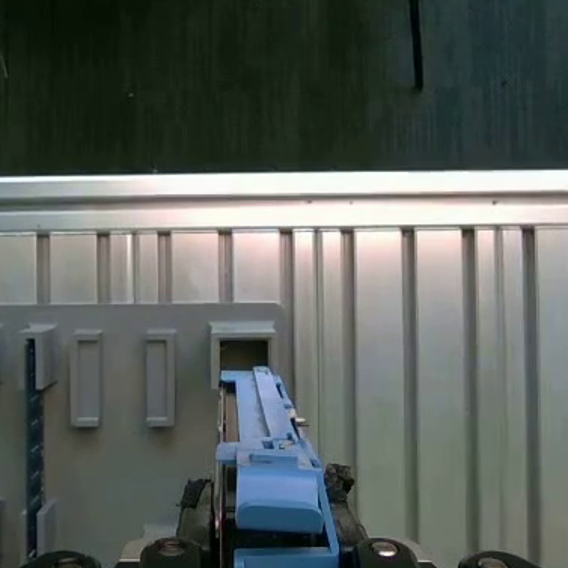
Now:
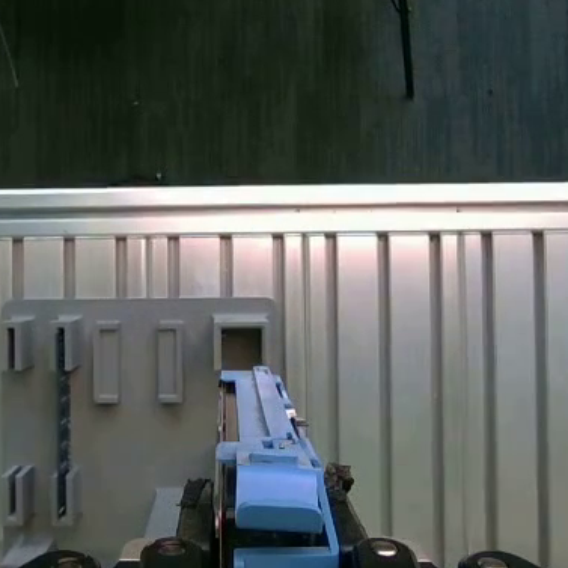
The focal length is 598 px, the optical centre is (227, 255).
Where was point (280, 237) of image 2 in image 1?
[289, 232]
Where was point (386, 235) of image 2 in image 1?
[412, 230]
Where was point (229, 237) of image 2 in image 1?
[229, 232]
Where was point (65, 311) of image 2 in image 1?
[38, 318]
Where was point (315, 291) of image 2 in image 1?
[329, 296]
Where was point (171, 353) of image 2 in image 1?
[161, 368]
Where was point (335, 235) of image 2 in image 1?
[352, 231]
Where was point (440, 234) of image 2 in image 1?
[474, 229]
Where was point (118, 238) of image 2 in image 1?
[100, 234]
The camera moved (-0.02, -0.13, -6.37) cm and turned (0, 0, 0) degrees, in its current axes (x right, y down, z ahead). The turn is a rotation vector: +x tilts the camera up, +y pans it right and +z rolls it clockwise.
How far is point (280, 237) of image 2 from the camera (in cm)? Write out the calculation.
Same point in image 1: (289, 232)
Lens distortion: small
Without the rotation = (289, 232) rotated by (0, 0, 0) degrees = (289, 232)
Disparity in x = 289 − 280 = 9 px, too small to triangulate
Depth by eye ≈ 45.5 cm
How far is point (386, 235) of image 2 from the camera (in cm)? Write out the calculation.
Same point in image 1: (412, 230)
Lens distortion: small
Without the rotation = (412, 230) rotated by (0, 0, 0) degrees = (412, 230)
Disparity in x = 412 − 386 = 26 px
Pixels from centre = 412 − 227 = 185 px
Depth = (focal length × move right − pixels from centre × move ahead) ÷ disparity = (598 × (-0.02) − 185 × (-6.37)) ÷ 26 = (-11.96 − (-1178.45)) ÷ 26 = 1166.49 ÷ 26 = 44.9 cm
